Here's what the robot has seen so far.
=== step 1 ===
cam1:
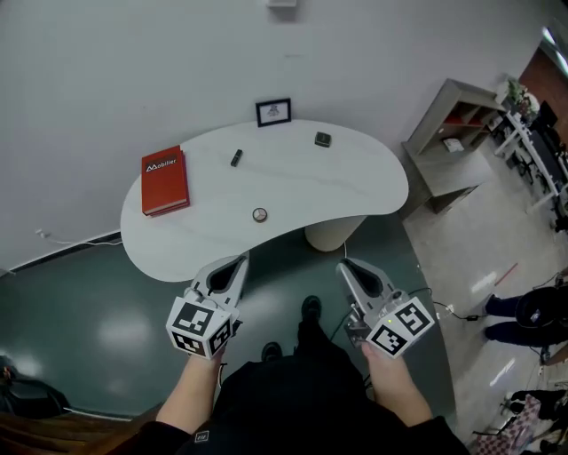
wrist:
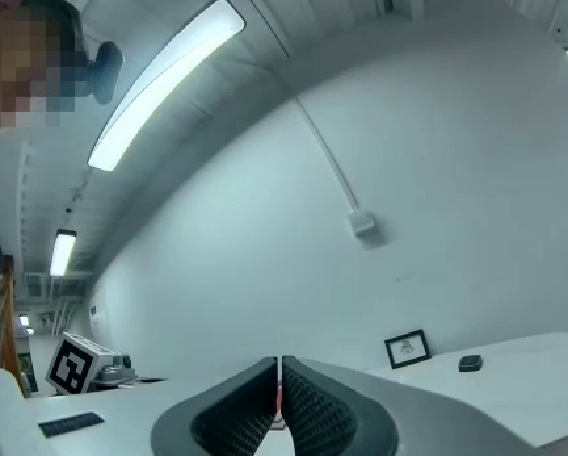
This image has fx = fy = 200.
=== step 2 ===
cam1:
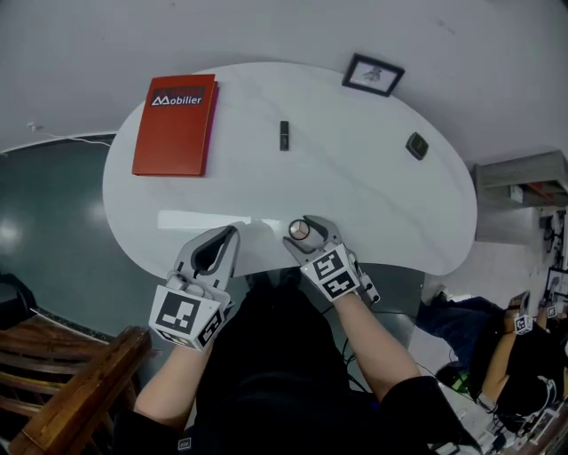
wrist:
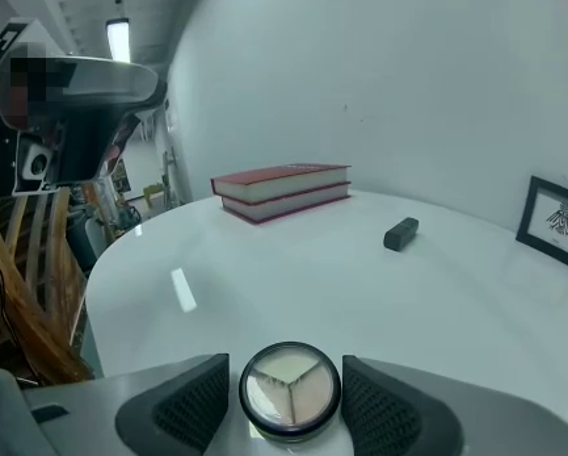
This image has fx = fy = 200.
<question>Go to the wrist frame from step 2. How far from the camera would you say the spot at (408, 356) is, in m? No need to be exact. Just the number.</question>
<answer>0.10</answer>
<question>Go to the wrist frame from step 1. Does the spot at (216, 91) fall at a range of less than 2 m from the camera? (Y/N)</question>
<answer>Y</answer>
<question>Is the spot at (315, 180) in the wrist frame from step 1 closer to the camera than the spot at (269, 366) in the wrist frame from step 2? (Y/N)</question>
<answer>N</answer>
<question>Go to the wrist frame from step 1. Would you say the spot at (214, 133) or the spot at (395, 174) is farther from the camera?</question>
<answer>spot at (214, 133)</answer>
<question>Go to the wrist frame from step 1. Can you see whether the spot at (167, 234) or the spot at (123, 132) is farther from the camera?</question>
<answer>spot at (167, 234)</answer>
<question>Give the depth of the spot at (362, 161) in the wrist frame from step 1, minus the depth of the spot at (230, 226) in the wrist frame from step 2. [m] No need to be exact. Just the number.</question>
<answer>0.52</answer>
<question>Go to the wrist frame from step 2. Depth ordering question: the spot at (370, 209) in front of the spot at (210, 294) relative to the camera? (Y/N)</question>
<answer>N</answer>
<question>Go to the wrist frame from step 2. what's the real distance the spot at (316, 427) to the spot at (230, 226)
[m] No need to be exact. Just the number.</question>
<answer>0.31</answer>
